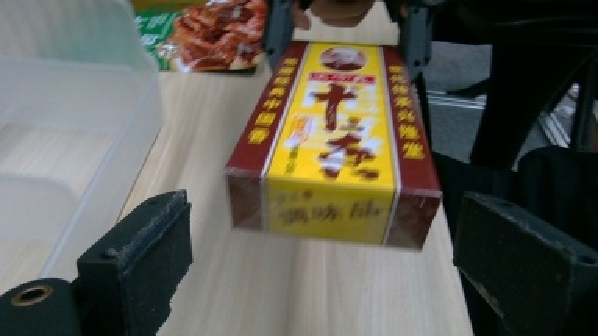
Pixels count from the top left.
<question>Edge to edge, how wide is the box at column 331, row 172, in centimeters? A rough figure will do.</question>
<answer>About 6 cm across.</answer>
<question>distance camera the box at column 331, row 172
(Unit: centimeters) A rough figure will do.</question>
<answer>11 cm, roughly.</answer>
